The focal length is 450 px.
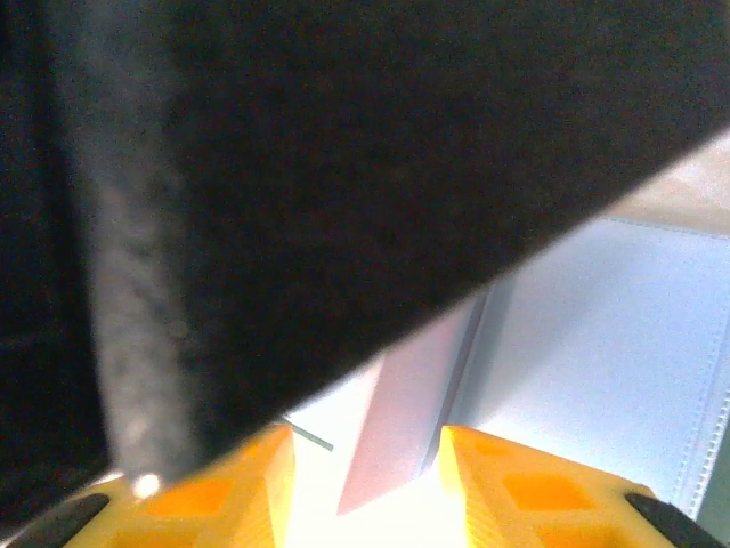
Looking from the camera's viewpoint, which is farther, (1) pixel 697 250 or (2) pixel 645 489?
(1) pixel 697 250

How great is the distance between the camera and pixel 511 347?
135 mm

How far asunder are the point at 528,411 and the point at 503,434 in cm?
1.0

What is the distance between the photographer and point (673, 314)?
12.1 centimetres

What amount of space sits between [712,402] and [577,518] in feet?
0.264

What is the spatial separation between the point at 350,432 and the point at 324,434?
0.058m

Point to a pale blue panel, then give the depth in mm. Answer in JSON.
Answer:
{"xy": [616, 354], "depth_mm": 123}

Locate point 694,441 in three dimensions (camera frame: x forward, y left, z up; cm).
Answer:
(11.2, -8.3, -4.1)

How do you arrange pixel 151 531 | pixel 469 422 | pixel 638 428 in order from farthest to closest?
pixel 469 422 → pixel 638 428 → pixel 151 531

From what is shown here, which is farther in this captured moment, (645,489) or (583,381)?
(583,381)

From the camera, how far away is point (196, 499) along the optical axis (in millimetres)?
69

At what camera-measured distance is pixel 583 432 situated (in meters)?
0.121

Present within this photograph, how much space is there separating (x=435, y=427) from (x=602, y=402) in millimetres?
52

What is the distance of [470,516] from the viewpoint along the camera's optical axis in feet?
0.231

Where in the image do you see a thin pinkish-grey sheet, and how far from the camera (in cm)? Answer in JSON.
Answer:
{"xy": [405, 422], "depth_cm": 13.3}

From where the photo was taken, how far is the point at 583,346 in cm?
12.6

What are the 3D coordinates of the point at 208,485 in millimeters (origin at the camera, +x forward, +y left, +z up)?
(69, 25, -32)

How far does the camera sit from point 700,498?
0.109 meters

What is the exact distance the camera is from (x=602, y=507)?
0.060m
